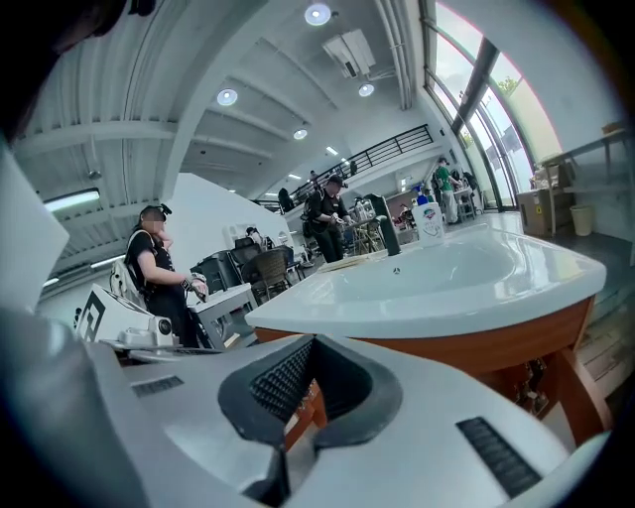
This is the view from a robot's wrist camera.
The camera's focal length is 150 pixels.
Need to know the nearer one: the spot at pixel column 245, row 261 or the spot at pixel column 285, row 234. Tell me briefly.
Answer: The spot at pixel column 245, row 261, I think.
Quick one: depth of the spot at pixel column 423, row 229? Tell me briefly.
Answer: 0.35 meters or so.
What's the range from the camera to the spot at pixel column 243, row 163? Tell me briefly.
Answer: 5.75 meters or so.
Can you tell how far the spot at pixel column 321, row 326 is from the camera? Tell me briefly.
Answer: The spot at pixel column 321, row 326 sits about 0.20 meters away.
How far would I have to move to get from the spot at pixel column 423, row 229 to the spot at pixel column 321, row 326 in a straight line? Tell me briefly.
Answer: I'd say 0.36 meters.
Would you say the spot at pixel column 304, row 144 lies more than 10 meters from where the camera is?
Answer: No
distance from camera to the spot at pixel column 333, row 146? Tell me briefly.
Answer: 5.55 meters from the camera.
